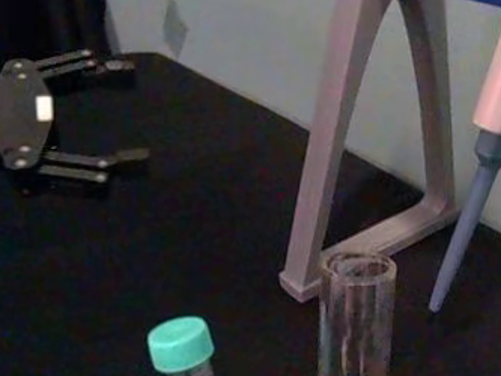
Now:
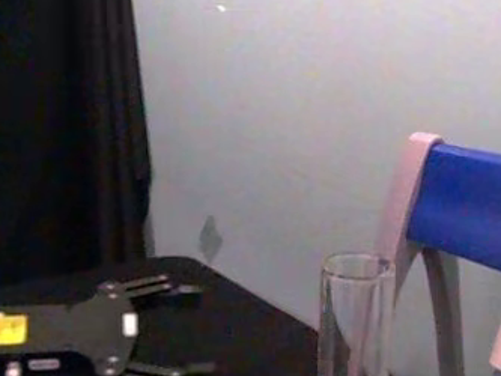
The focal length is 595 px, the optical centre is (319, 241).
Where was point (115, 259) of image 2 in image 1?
hidden
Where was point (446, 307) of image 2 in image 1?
[430, 74]
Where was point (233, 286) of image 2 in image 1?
[203, 80]
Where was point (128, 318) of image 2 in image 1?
[42, 101]
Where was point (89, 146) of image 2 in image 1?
out of view
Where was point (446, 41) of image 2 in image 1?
out of view
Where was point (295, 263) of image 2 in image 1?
[266, 46]
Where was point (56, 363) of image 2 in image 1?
out of view
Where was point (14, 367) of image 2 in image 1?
out of view
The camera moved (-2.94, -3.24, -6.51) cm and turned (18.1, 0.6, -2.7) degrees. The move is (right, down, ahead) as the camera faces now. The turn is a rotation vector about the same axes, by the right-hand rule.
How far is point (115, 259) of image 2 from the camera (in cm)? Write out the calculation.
Match in image 1: hidden, so can't triangulate
Estimated depth ~ 104.1 cm
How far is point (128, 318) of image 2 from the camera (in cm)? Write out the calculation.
Match in image 1: (42, 101)
Lens distortion: small
Corrected for the turn = (42, 101) rotated by (-18.1, -0.6, 2.7) degrees = (44, 279)
Disparity in x = 44 - 128 = -84 px
Pixels from centre = 44 - 319 = -275 px
Depth = (focal length * move right - pixels from centre * move ahead) / disparity = (595 * (-2.94) - (-275) * (-6.51)) / (-84) = (-1749.3 - 1790.25) / (-84) = -3539.55 / (-84) = 42.1 cm
